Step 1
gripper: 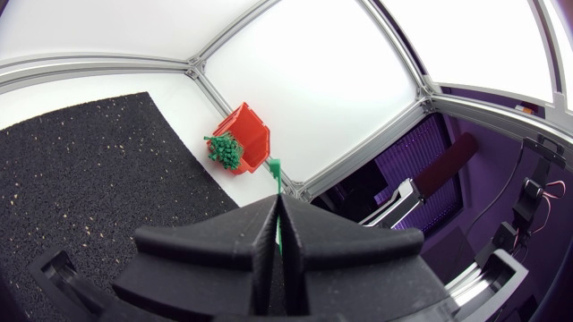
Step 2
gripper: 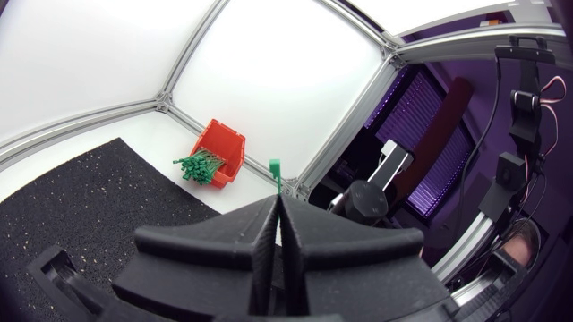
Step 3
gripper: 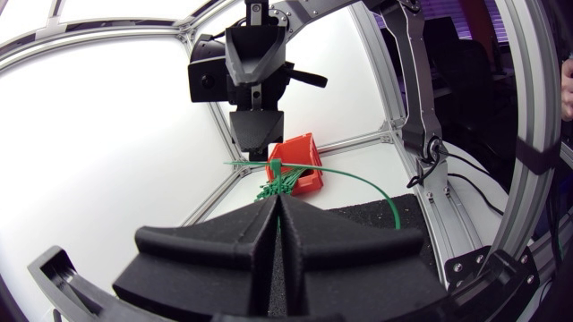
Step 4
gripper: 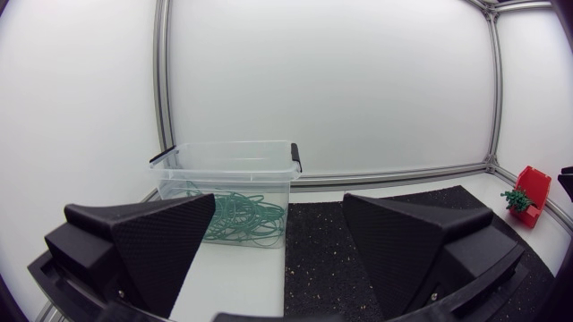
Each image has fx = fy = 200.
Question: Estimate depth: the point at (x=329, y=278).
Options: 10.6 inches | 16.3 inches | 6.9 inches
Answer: 10.6 inches

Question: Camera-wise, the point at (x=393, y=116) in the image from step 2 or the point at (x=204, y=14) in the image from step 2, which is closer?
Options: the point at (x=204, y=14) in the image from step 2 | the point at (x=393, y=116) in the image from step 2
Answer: the point at (x=204, y=14) in the image from step 2

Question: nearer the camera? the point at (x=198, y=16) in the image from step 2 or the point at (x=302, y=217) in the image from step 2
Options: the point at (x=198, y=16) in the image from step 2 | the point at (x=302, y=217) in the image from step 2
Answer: the point at (x=302, y=217) in the image from step 2

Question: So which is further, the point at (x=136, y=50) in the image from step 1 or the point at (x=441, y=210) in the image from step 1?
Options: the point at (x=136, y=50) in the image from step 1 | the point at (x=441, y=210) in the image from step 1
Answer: the point at (x=441, y=210) in the image from step 1

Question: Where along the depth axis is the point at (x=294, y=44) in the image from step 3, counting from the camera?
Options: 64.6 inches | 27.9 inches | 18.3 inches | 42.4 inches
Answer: 27.9 inches

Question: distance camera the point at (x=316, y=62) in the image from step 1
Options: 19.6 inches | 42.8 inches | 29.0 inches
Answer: 29.0 inches

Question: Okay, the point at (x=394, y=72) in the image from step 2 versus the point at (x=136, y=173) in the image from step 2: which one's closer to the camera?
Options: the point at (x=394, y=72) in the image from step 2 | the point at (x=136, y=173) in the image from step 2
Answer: the point at (x=136, y=173) in the image from step 2

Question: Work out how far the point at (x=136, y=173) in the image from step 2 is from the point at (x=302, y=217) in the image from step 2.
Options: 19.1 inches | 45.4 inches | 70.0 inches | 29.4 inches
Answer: 19.1 inches

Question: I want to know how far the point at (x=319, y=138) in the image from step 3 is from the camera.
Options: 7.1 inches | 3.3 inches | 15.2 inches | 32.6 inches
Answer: 32.6 inches

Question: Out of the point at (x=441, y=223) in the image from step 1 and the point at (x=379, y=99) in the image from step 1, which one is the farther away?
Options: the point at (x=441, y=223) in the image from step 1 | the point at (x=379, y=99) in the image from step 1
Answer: the point at (x=441, y=223) in the image from step 1

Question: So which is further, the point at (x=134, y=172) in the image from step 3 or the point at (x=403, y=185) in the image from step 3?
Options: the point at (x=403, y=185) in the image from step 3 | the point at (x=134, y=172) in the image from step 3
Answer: the point at (x=134, y=172) in the image from step 3

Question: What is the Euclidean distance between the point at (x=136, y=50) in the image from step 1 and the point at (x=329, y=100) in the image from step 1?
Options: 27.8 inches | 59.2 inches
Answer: 27.8 inches

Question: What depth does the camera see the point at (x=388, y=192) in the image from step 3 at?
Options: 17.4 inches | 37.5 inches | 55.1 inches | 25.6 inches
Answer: 17.4 inches

